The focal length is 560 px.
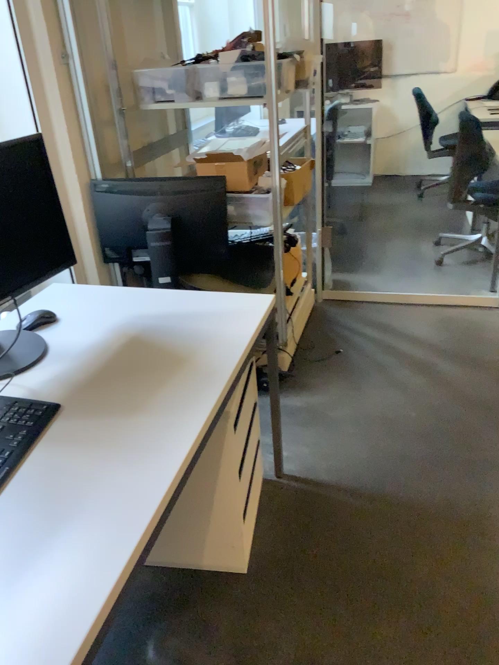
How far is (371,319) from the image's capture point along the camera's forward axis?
311 cm

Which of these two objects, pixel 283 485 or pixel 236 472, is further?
pixel 283 485

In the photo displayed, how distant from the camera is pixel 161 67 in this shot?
2621 mm

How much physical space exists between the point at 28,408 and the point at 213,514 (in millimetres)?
632

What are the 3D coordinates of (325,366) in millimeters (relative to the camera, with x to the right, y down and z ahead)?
(375, 201, 2719)

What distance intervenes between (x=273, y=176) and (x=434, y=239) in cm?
224

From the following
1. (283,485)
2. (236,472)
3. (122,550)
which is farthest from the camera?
(283,485)

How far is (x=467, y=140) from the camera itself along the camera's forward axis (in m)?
3.40

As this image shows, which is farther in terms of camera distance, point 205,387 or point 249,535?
point 249,535

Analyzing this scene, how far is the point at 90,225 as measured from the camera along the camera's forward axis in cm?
236

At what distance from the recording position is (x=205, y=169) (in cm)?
236

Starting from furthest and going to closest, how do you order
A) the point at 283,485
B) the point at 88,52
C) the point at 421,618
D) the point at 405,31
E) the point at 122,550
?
1. the point at 405,31
2. the point at 88,52
3. the point at 283,485
4. the point at 421,618
5. the point at 122,550

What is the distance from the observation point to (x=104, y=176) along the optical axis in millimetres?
2459

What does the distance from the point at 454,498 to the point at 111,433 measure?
4.18ft

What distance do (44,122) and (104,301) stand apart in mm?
852

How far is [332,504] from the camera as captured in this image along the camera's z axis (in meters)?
1.90

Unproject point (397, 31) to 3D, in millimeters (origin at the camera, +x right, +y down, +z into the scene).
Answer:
(711, -1402, 2646)

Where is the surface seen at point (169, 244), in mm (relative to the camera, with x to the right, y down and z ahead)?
(-338, -345, 2363)

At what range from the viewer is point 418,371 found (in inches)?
102

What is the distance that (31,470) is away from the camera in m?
1.07

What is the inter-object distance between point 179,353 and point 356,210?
3.74 meters

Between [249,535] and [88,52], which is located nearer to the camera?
[249,535]

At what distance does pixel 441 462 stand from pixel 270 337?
1.01 metres
